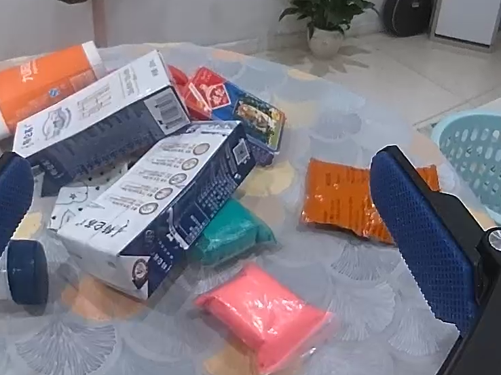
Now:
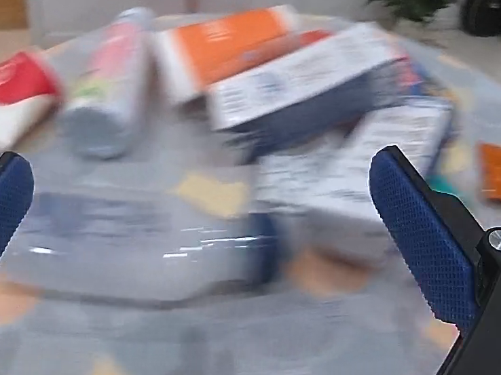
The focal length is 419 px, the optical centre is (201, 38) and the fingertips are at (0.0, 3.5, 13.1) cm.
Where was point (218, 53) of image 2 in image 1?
[26, 93]
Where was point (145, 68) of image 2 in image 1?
out of view
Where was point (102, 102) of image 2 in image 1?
out of view
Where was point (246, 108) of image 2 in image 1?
[30, 145]
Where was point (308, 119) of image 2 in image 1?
[91, 150]
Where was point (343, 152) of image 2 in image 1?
[115, 183]
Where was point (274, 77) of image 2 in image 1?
[63, 112]
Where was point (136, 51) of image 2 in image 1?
out of view
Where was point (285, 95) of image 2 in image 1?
[64, 130]
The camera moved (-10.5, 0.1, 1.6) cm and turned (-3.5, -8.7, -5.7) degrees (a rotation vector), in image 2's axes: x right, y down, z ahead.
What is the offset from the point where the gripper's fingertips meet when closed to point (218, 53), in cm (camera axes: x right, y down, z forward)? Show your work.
In image 1: (26, 93)
Lens distortion: too large to triangulate
Estimated depth ≈ 31.0 cm
Right of the camera = (x - centre x) × depth / focal length = (218 - 201) × 31.0 / 419 = 1.3 cm
Down from the camera = (y - centre y) × depth / focal length = (53 - 38) × 31.0 / 419 = 1.1 cm
From the fingertips = (right, down, depth) - fingertips = (1.3, 1.1, 31.0) - (0.0, 3.5, 13.1) = (1.3, -2.4, 17.9) cm
Between the fingers? no
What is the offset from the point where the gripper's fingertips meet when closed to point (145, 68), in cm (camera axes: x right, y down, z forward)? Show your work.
In image 1: out of view, so can't triangulate
Estimated depth ≈ 32.3 cm
Right of the camera = (x - centre x) × depth / focal length = (145 - 201) × 32.3 / 419 = -4.3 cm
Down from the camera = (y - centre y) × depth / focal length = (68 - 38) × 32.3 / 419 = 2.3 cm
From the fingertips = (right, down, depth) - fingertips = (-4.3, 2.3, 32.3) - (0.0, 3.5, 13.1) = (-4.3, -1.2, 19.2) cm
Between the fingers? no
